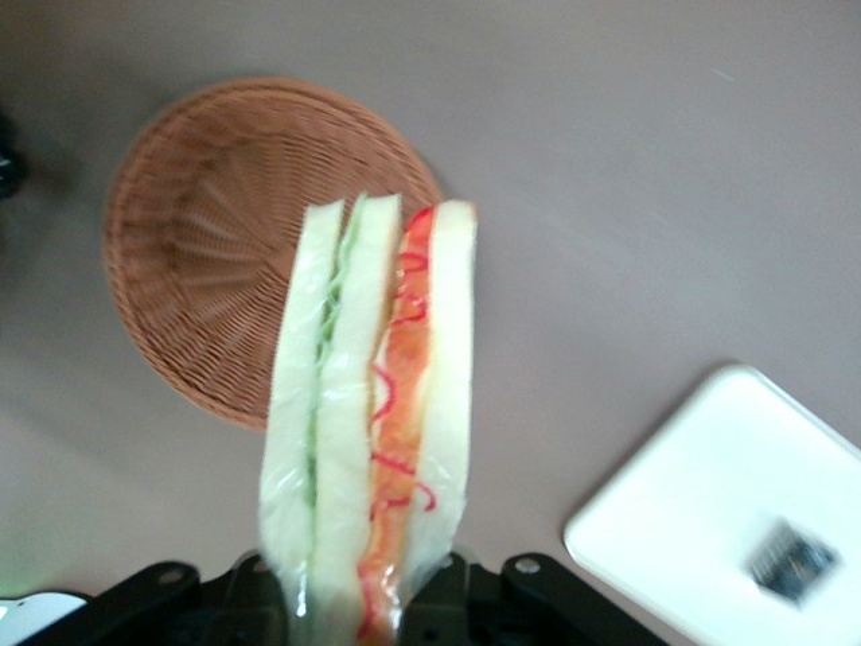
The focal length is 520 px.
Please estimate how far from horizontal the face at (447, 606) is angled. 76 deg
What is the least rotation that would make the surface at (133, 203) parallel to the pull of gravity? 34 deg
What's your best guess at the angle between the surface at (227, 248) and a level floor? 5 deg
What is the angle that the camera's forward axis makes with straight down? 16 deg
